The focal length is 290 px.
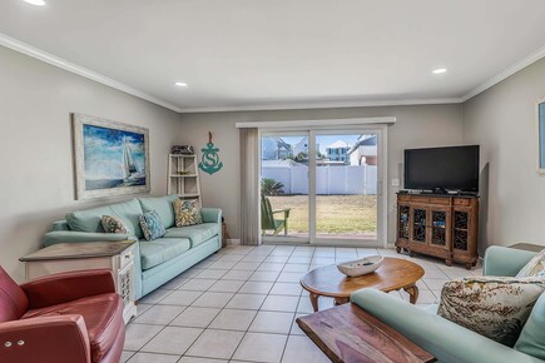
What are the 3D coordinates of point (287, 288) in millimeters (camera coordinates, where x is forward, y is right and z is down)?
(3138, 191, 1163)

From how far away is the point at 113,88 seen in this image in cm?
386

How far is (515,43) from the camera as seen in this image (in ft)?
7.54

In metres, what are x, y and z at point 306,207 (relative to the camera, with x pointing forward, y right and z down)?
(4.90, 0.62, 0.44)

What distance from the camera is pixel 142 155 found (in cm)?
432

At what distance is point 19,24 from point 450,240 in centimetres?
471

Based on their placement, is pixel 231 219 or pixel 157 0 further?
pixel 231 219

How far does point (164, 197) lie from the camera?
4.48 meters

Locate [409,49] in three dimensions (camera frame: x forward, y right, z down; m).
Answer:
(2.53, 1.27, -1.21)

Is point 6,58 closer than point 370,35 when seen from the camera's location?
No

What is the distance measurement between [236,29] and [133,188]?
2725 millimetres

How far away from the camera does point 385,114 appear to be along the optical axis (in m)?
4.38

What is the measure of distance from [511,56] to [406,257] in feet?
8.98

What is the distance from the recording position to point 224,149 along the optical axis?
5122 mm

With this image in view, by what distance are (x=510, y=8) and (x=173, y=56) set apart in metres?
2.81

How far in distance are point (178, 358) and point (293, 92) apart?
128 inches

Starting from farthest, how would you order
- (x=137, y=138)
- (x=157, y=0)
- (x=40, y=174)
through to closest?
(x=137, y=138) → (x=40, y=174) → (x=157, y=0)

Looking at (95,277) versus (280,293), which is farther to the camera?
(280,293)

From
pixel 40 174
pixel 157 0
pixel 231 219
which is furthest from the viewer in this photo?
pixel 231 219

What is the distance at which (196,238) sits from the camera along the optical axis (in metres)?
3.84

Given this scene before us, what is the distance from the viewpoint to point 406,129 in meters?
4.33

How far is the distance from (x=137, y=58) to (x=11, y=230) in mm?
1877

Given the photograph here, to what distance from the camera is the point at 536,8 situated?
5.89 ft
